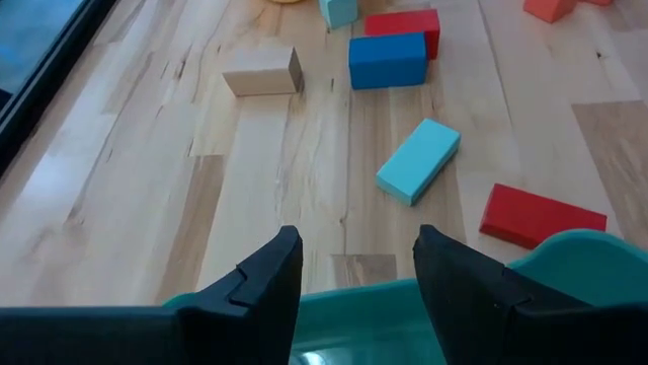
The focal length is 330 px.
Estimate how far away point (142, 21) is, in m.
0.40
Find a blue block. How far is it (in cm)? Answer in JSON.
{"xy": [406, 175], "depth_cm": 21.5}
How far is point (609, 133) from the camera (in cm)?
22.2
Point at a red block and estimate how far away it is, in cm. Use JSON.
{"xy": [524, 217], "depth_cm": 18.9}
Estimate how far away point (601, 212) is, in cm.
19.7
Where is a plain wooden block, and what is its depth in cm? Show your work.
Position in the image: (261, 70)
Edges: (223, 72), (299, 68)
Apparent size = √((299 − 223)² + (72 − 68)²) = 76 px
Physical size ≈ 6.6 cm
Depth = focal length × physical size ÷ apparent size = 330 × 6.6 ÷ 76 = 28.7 cm
